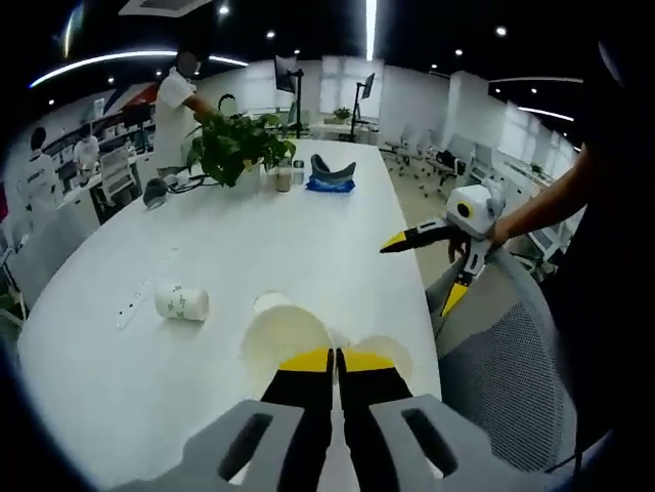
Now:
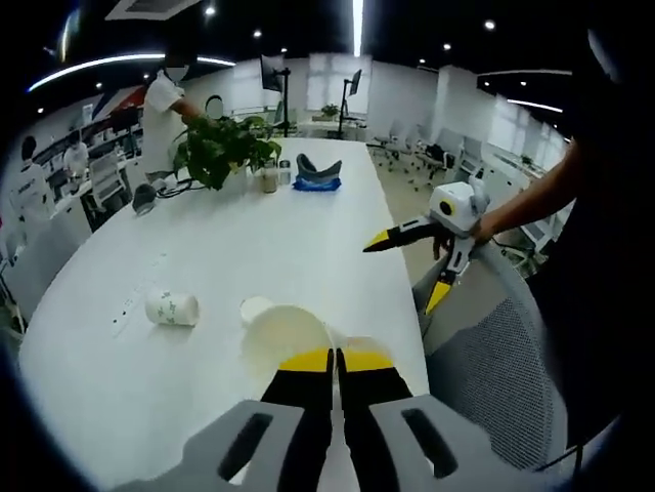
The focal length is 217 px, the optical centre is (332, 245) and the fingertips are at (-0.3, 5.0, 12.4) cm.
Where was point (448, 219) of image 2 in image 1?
[466, 222]
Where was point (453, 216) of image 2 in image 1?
[471, 219]
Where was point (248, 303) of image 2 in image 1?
[261, 300]
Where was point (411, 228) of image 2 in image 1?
[428, 229]
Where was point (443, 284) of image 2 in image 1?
[460, 286]
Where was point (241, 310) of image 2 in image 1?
[253, 306]
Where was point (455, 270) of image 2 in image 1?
[472, 272]
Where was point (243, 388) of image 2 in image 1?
[245, 388]
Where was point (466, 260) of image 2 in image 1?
[482, 263]
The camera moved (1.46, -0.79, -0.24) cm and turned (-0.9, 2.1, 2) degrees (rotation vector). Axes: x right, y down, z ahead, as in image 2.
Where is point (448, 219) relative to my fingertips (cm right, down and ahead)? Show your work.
Match in image 1: (466, 222)
Lens distortion: too large to triangulate
Depth: about 28.6 cm
Right of the camera: about 17.2 cm
Down from the camera: about -3.8 cm
Offset = (right, down, depth) - fingertips = (17.2, -3.8, 28.6) - (-0.3, 5.0, 12.4) = (17.5, -8.8, 16.2) cm
Would closing now pinch that exact spot? no
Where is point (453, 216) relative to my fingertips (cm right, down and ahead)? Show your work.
Match in image 1: (471, 219)
Lens distortion: too large to triangulate
Depth: about 27.3 cm
Right of the camera: about 17.4 cm
Down from the camera: about -4.1 cm
Offset = (right, down, depth) - fingertips = (17.4, -4.1, 27.3) - (-0.3, 5.0, 12.4) = (17.7, -9.1, 14.9) cm
Would closing now pinch that exact spot? no
